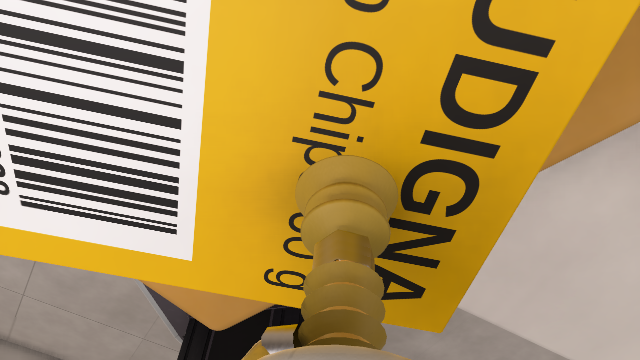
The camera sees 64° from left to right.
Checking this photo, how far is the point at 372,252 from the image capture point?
0.377ft

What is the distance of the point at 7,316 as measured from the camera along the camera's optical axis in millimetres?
1695

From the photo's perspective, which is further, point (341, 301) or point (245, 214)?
point (245, 214)

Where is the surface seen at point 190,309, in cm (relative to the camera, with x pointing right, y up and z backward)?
(-9.1, -9.1, -36.1)

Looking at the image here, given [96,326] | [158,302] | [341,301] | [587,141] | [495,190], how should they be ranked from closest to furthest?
[341,301] < [495,190] < [587,141] < [158,302] < [96,326]

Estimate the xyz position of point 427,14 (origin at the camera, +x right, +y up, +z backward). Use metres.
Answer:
(0.020, 0.031, -0.096)

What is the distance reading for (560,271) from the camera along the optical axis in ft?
1.16

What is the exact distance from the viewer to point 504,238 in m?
0.34

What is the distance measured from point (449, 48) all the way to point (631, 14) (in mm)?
33

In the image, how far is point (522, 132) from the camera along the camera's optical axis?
110mm

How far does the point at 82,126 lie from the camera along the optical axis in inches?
4.58

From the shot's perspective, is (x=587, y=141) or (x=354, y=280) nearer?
(x=354, y=280)

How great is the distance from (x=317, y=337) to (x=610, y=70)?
209mm

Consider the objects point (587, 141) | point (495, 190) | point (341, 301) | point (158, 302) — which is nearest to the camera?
point (341, 301)

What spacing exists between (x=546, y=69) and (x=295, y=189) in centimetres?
6.1

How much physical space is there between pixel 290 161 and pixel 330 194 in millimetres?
13

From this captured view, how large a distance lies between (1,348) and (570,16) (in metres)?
2.11

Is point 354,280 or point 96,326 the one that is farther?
point 96,326

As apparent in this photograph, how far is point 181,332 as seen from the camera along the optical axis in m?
1.26

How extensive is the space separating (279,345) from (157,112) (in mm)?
57

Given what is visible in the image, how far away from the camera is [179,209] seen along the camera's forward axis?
0.13 metres

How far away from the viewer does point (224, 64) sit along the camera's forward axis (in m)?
0.10

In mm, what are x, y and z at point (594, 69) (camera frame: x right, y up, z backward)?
(54, 22, -101)
